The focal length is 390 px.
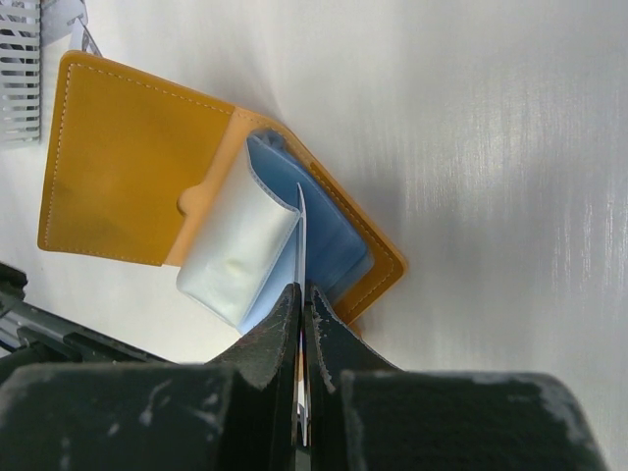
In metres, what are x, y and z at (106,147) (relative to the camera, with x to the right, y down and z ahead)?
(-0.083, -0.036, 0.152)

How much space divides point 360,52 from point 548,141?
0.068 metres

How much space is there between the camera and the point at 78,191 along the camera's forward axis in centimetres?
16.1

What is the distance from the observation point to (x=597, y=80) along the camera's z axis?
9.8cm

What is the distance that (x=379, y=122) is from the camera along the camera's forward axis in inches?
5.41

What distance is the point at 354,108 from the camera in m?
0.142

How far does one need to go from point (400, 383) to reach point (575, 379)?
0.118 meters

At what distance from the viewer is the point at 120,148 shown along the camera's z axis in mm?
155

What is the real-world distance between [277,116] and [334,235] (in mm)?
60

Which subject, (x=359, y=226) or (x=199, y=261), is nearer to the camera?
(x=359, y=226)

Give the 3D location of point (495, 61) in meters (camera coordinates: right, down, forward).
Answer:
(0.053, -0.052, 0.111)

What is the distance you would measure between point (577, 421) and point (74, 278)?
419mm

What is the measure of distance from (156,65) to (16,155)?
271 millimetres

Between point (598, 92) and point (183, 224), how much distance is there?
0.555 ft

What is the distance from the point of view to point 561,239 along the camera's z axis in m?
0.112

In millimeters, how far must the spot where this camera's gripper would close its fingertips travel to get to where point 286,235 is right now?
22

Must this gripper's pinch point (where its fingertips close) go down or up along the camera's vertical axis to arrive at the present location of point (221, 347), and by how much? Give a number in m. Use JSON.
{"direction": "down", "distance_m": 0.047}

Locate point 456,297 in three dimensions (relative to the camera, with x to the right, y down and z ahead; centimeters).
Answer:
(5.1, 2.1, 13.6)

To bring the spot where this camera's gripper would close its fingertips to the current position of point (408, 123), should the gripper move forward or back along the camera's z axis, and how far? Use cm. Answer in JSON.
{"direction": "back", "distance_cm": 1.8}

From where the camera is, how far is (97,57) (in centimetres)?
13.1

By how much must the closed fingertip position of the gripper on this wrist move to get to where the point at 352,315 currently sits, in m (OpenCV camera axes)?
(0.020, 0.012, 0.012)

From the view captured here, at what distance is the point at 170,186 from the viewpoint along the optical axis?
175 mm

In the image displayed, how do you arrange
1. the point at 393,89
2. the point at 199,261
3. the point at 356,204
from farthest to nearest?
1. the point at 199,261
2. the point at 356,204
3. the point at 393,89

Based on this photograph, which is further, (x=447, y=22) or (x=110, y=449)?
(x=447, y=22)

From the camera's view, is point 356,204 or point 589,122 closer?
point 589,122

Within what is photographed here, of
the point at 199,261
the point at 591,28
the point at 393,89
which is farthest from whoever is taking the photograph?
the point at 199,261

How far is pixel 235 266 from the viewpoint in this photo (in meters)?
0.167
